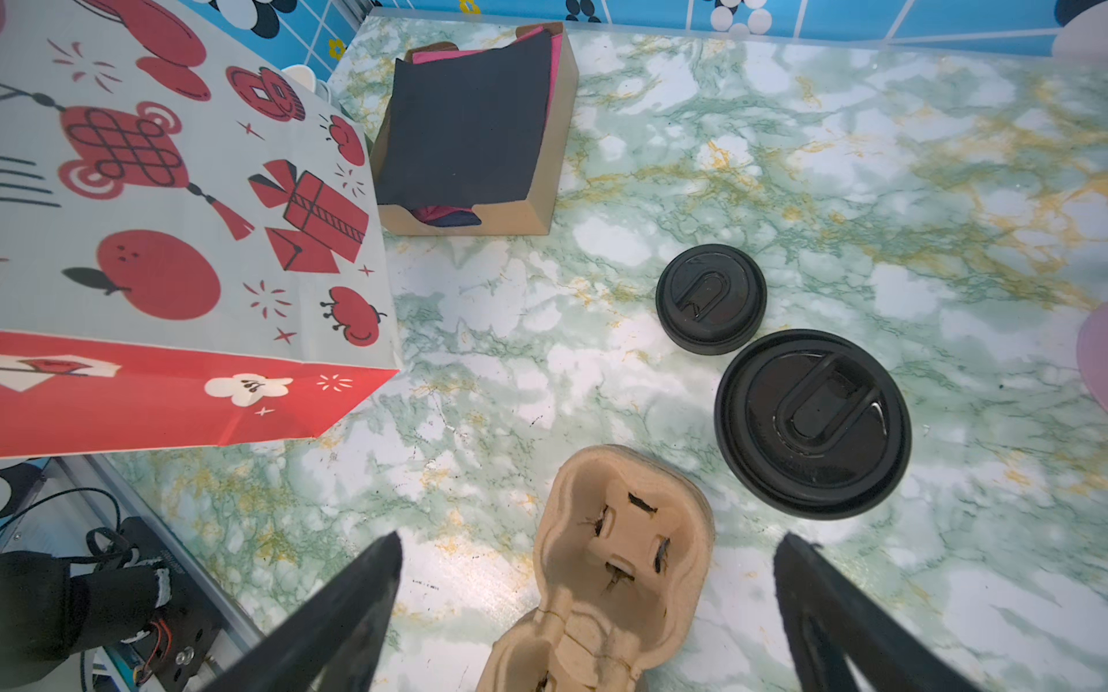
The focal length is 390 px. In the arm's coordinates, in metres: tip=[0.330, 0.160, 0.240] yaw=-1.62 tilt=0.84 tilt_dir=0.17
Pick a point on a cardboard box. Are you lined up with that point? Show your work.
Cardboard box: at (468, 218)
Going straight down, the gripper lands at: (642, 514)
Gap right in the picture ≈ -0.164 m
Gap up in the picture ≈ 0.259 m
Picture right, in the arm's axes = (cos(yaw), sin(yaw)) = (cos(-1.62), sin(-1.62)) = (-0.049, -0.999)
Picture up, in the arm's axes = (-sin(yaw), cos(yaw)) = (0.999, -0.049)
Move = gap right * picture right + gap up * picture up = -0.164 * (-0.049, -0.999) + 0.259 * (0.999, -0.049) = (0.267, 0.151) m
New position = tip + move = (0.330, 0.160) + (0.267, 0.151) = (0.597, 0.311) m
Length of the move = sqrt(0.267^2 + 0.151^2) = 0.307 m
Lined up (within 0.02 m)? 0.307 >= 0.02, so no
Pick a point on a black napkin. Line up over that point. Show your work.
Black napkin: at (468, 131)
Going straight down, the gripper lands at: (642, 514)
Gap right in the picture ≈ -0.161 m
Gap up in the picture ≈ 0.343 m
Picture right, in the arm's axes = (cos(yaw), sin(yaw)) = (cos(-1.62), sin(-1.62)) = (-0.049, -0.999)
Picture up, in the arm's axes = (-sin(yaw), cos(yaw)) = (0.999, -0.049)
Move = gap right * picture right + gap up * picture up = -0.161 * (-0.049, -0.999) + 0.343 * (0.999, -0.049) = (0.351, 0.144) m
New position = tip + move = (0.330, 0.160) + (0.351, 0.144) = (0.681, 0.304) m
Length of the move = sqrt(0.351^2 + 0.144^2) = 0.379 m
Lined up to begin with (within 0.02 m)? 0.379 >= 0.02, so no
